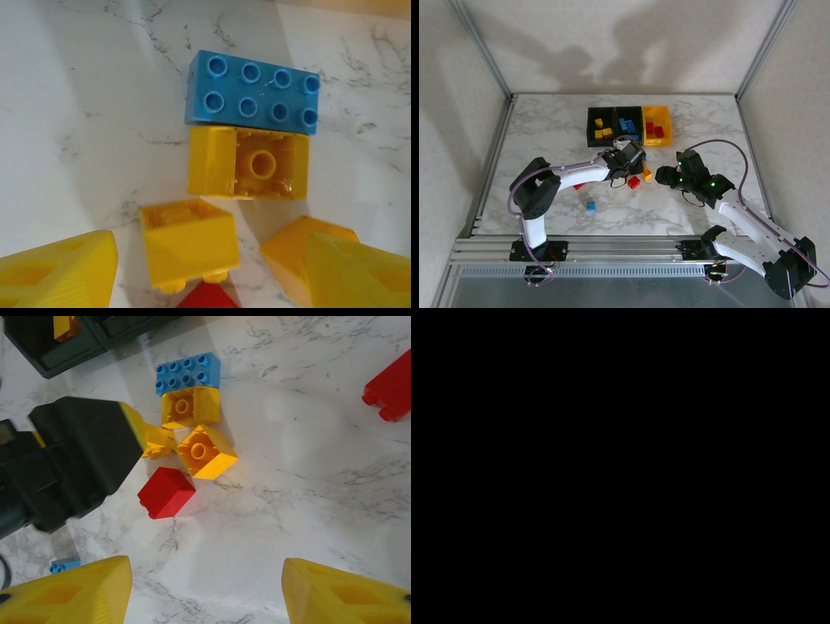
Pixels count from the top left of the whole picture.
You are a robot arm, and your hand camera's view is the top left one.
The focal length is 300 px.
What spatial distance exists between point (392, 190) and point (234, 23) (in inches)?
5.48

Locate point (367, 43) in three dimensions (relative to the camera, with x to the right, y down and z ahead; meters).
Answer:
(0.100, -0.068, 0.180)

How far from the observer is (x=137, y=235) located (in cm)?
14.1

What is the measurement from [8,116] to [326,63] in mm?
167

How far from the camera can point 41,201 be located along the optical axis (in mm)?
130

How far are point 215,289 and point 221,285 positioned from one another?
0.02 m

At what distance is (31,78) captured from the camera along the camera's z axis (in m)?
0.13

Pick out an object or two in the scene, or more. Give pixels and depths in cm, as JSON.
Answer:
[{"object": "longer yellow brick", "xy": [247, 163], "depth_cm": 13.4}, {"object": "small yellow brick", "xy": [188, 243], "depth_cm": 9.9}, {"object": "bench", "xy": [65, 126], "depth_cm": 13.4}, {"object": "blue brick", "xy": [253, 91], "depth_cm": 13.5}]

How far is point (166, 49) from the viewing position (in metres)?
0.15

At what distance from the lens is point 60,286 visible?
2.47 inches

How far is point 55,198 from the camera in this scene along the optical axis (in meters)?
0.13

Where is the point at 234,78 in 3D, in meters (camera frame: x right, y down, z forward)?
(0.013, -0.034, 0.133)

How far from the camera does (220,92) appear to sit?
0.13m

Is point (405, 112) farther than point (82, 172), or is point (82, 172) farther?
point (405, 112)

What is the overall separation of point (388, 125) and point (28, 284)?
7.83 inches

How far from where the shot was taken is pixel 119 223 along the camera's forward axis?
0.14m

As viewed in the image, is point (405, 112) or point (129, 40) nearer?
point (129, 40)

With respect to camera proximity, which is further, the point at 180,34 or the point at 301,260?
the point at 180,34
